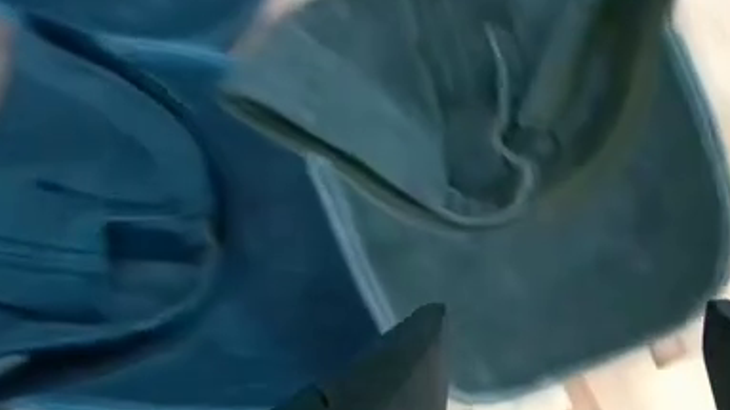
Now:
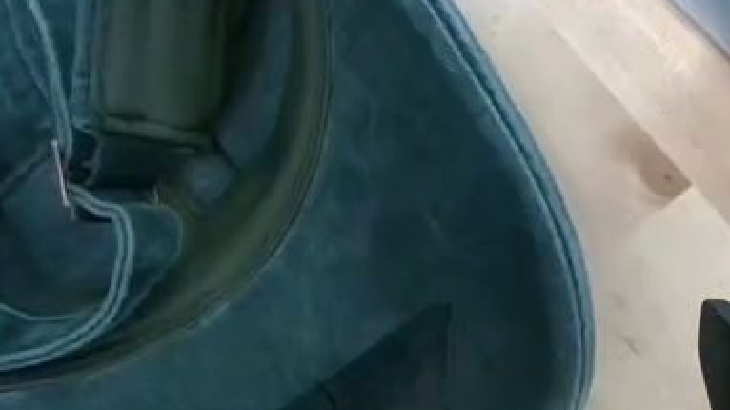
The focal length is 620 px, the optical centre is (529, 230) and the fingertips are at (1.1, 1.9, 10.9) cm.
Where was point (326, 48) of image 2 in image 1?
[644, 101]
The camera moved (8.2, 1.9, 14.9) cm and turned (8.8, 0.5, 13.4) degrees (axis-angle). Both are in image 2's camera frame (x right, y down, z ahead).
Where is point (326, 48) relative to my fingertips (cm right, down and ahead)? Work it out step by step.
Same point in image 1: (644, 101)
Lens distortion: small
With the camera's turn undone = (644, 101) rotated by (-8.8, -0.5, -13.4) degrees = (615, 175)
Disparity in x = 615 - 326 = 289 px
Pixels from centre = 615 - 529 = 86 px
Depth = (focal length × move right - pixels from centre × move ahead) / disparity = (620 × 8.2 - 86 × 14.9) / 289 = (5084 - 1281.4) / 289 = 3802.6 / 289 = 13.2 cm
Right of the camera = (x - centre x) × depth / focal length = (326 - 529) × 13.2 / 620 = -4.3 cm
Down from the camera = (y - centre y) × depth / focal length = (48 - 230) × 13.2 / 620 = -3.9 cm
Offset = (right, down, depth) - fingertips = (-4.3, -3.9, 13.2) - (1.1, 1.9, 10.9) = (-5.4, -5.8, 2.3) cm
If I closed now, would that point be between the fingertips? no
